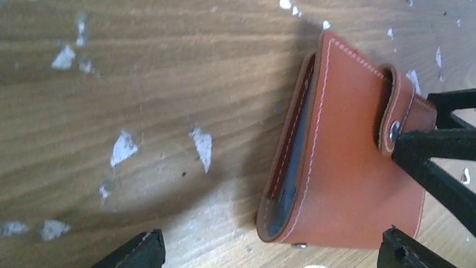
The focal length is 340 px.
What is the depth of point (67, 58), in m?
0.079
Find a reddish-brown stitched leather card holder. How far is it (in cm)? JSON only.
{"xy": [335, 191], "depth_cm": 13.1}
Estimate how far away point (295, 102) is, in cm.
12.6
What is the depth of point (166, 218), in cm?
10.0
